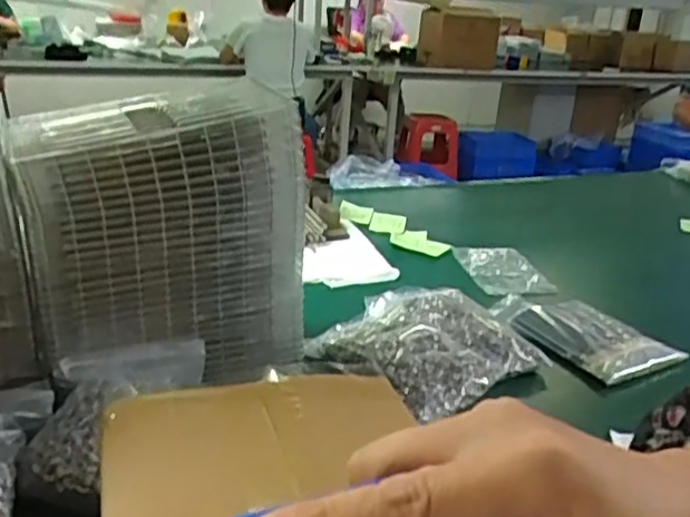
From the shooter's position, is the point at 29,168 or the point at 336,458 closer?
the point at 336,458

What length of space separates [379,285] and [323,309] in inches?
4.64

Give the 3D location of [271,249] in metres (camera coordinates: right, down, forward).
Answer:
(-0.091, -0.012, 0.860)

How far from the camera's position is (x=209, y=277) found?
0.83m

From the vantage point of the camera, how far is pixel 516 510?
0.574ft

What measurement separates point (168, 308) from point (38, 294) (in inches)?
5.66

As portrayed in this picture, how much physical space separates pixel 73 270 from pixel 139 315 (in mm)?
98

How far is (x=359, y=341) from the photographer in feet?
3.19

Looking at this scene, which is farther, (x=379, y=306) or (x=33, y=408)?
(x=379, y=306)

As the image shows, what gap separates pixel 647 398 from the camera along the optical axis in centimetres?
103.6

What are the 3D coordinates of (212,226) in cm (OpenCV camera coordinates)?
(-15.3, -3.6, 80.0)

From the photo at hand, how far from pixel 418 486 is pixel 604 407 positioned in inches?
35.60

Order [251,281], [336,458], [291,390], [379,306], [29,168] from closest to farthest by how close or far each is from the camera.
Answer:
[336,458], [291,390], [29,168], [251,281], [379,306]

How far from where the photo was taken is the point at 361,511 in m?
0.17

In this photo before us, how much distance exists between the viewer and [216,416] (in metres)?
0.38

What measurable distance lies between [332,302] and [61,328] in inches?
26.02

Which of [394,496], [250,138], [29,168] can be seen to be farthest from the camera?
[250,138]

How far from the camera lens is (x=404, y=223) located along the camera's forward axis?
1.92 metres

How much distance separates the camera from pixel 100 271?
2.452 feet

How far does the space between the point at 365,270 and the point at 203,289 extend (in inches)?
23.51

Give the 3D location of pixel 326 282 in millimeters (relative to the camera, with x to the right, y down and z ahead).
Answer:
(-37, 46, 1340)

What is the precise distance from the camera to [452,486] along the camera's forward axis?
0.17 m

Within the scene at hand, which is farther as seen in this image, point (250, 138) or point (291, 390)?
point (250, 138)
